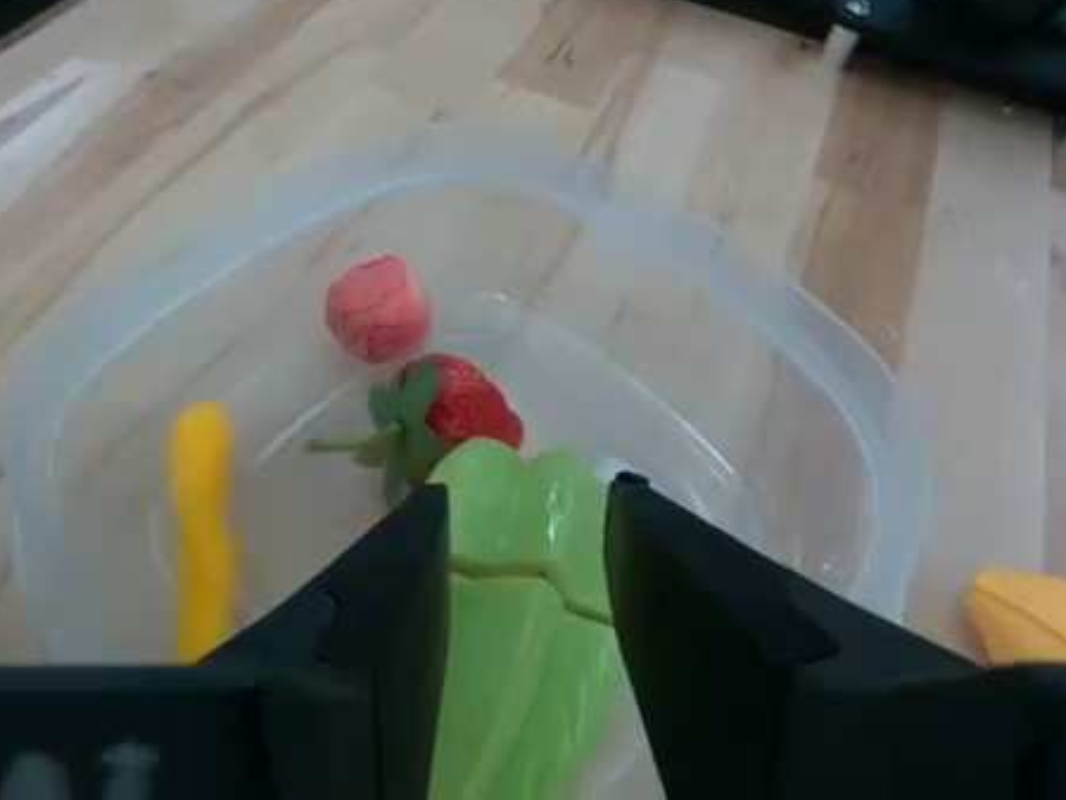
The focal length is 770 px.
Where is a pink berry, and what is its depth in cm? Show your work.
Pixel: (378, 307)
Edge pixels: (336, 337), (421, 286)
Size in the image = √((421 - 336)² + (337 - 286)²) = 99 px
Physical size ≈ 2.7 cm
Depth = focal length · physical size / size in the image = 770 · 2.7 / 99 = 21.0 cm
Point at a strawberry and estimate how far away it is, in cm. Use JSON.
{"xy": [449, 404], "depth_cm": 17.6}
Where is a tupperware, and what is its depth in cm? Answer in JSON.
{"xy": [825, 456], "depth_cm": 22.1}
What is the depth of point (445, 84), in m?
0.315
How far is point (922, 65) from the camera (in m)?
0.340
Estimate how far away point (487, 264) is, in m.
0.257
